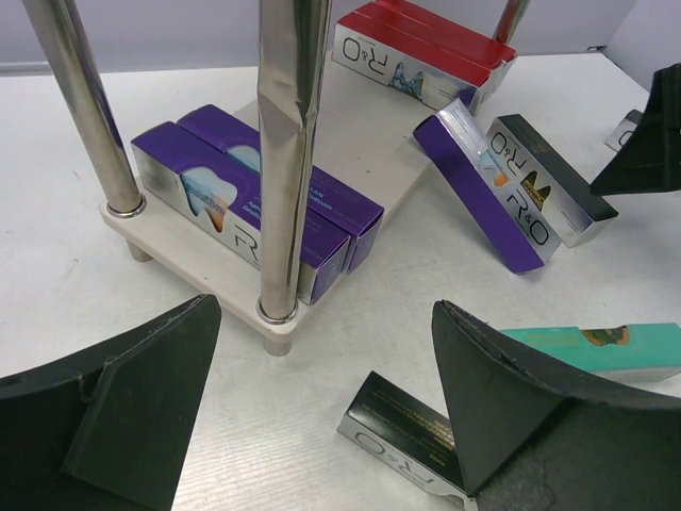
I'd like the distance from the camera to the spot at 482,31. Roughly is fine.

Around 72cm.

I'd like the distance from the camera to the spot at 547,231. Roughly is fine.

Around 43cm.

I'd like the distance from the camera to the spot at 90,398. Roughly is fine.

Around 7cm.

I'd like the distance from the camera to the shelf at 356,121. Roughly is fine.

Around 46cm.

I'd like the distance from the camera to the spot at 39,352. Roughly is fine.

Around 33cm.

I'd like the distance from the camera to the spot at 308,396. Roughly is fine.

Around 34cm.

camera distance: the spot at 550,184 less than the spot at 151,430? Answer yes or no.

no

